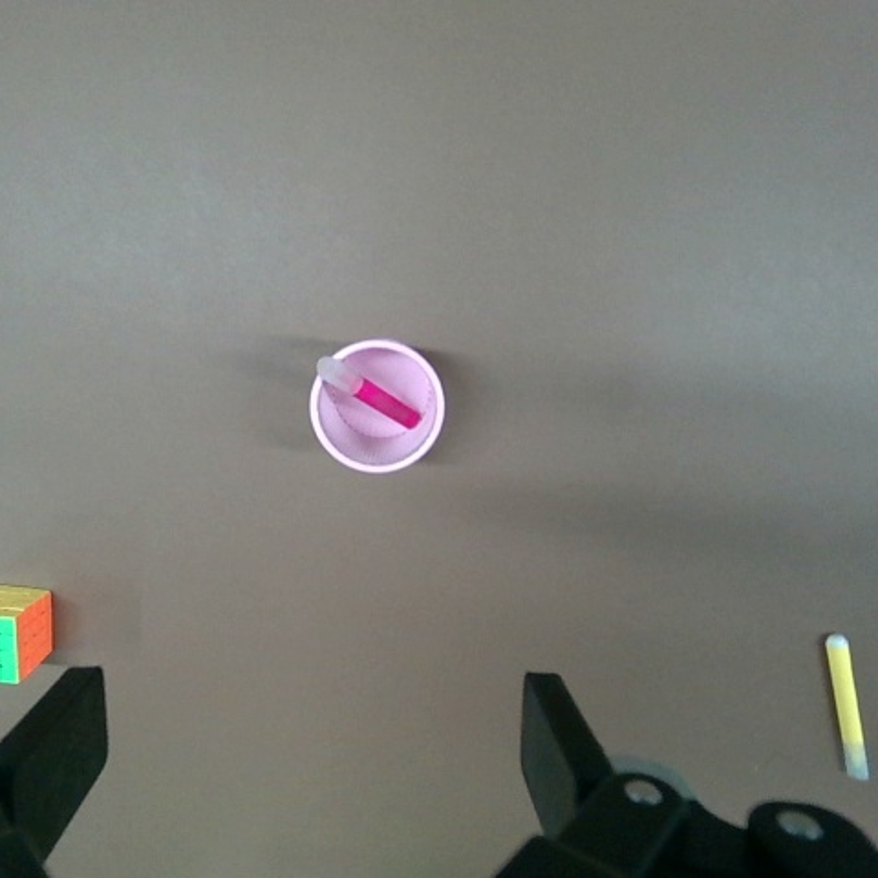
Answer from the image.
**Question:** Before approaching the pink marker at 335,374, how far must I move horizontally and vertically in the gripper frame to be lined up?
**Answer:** Left by 5 millimetres and up by 83 millimetres

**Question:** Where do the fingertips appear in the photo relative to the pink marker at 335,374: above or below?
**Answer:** Below

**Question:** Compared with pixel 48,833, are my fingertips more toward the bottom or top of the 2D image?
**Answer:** Top

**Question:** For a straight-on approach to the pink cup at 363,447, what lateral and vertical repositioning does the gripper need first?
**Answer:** Right by 13 millimetres and up by 29 millimetres

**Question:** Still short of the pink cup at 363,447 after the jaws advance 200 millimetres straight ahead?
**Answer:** Yes

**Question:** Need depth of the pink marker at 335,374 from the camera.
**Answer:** 463 millimetres

